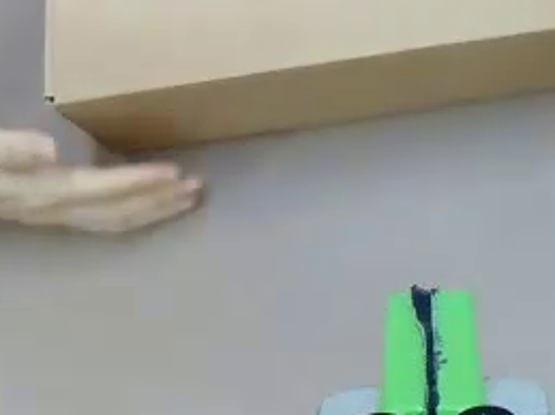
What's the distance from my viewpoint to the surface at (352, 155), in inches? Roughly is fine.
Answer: The camera is 18 inches from the surface at (352, 155).
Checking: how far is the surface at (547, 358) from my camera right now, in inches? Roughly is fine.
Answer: Around 17 inches.
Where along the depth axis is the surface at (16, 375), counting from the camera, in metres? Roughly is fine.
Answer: That's 0.48 metres.
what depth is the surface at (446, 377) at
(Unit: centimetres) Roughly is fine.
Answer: Close to 13 centimetres.
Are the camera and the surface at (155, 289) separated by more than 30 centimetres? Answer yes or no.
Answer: Yes.
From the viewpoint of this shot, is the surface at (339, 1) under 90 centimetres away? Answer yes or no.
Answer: Yes.
